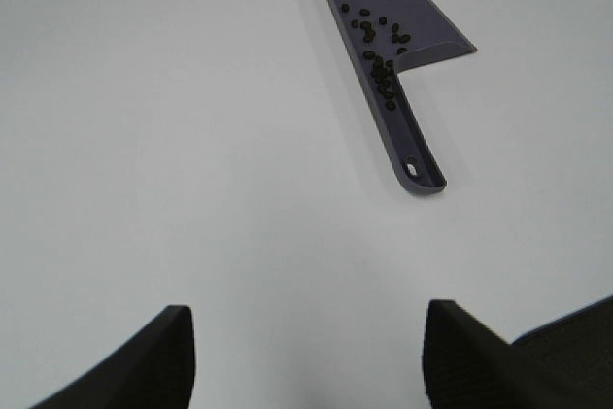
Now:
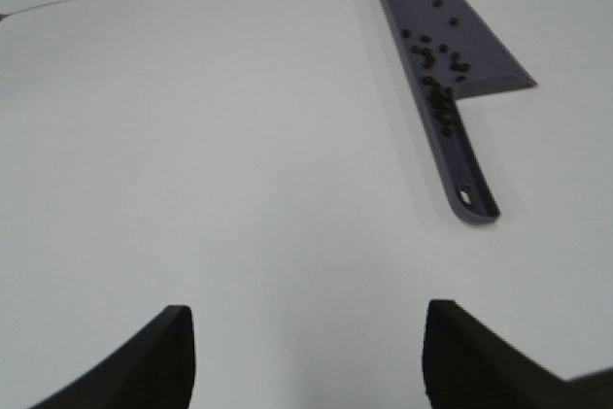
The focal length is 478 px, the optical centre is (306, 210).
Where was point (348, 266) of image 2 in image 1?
[301, 249]
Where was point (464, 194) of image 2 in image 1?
[411, 167]
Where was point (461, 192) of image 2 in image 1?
[408, 165]
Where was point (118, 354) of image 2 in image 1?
on the gripper
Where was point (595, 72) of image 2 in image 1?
[532, 33]
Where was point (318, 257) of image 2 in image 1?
[270, 243]
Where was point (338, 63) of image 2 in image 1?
[278, 41]
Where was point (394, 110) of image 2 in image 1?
[338, 86]
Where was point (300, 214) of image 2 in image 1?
[250, 200]
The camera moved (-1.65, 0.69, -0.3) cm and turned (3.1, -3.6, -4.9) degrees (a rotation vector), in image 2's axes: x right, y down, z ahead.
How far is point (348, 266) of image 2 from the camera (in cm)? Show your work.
Same point in image 1: (301, 249)
Lens distortion: small
Without the rotation = (301, 249) rotated by (-3.1, 3.6, 4.9) degrees = (327, 276)
Disparity in x = 327 - 348 = -21 px
Pixels from centre = 327 - 306 = 21 px
Depth = (focal length · move right - pixels from centre · move ahead) / disparity = (478 · (-1.65) - 21 · (-0.3)) / (-21) = (-788.7 - (-6.3)) / (-21) = -782.4 / (-21) = 37.3 cm
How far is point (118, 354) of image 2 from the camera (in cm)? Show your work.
Same point in image 1: it moves with the camera, so can't triangulate
Estimated depth ≈ 9.2 cm
